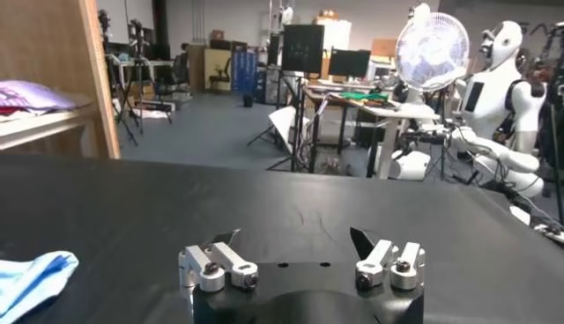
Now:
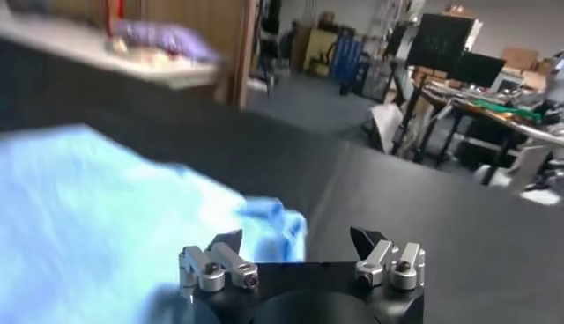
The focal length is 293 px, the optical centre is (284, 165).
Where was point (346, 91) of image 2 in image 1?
[251, 101]
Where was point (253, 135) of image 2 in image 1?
[78, 181]
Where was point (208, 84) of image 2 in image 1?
[71, 129]
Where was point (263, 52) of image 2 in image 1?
[158, 80]
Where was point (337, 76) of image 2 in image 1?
[239, 89]
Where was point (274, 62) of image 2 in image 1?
[172, 87]
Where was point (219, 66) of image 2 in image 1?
[76, 111]
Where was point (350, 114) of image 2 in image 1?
[256, 123]
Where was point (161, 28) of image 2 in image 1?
out of view
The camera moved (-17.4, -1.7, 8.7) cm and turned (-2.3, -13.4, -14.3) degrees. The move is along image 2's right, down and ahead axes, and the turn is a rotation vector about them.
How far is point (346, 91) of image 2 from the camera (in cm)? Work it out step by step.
Match in image 1: (251, 101)
Lens distortion: small
Corrected for the turn = (251, 101) rotated by (2.3, 13.4, 14.3) degrees = (338, 90)
Shift in x = 338 − 346 = -8 px, too small to triangulate
Depth ≈ 553.4 cm
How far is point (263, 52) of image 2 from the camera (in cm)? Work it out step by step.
Match in image 1: (158, 80)
Lens distortion: small
Corrected for the turn = (158, 80) rotated by (2.3, 13.4, 14.3) degrees = (256, 54)
Shift in x = 256 − 263 = -7 px, too small to triangulate
Depth ≈ 591.5 cm
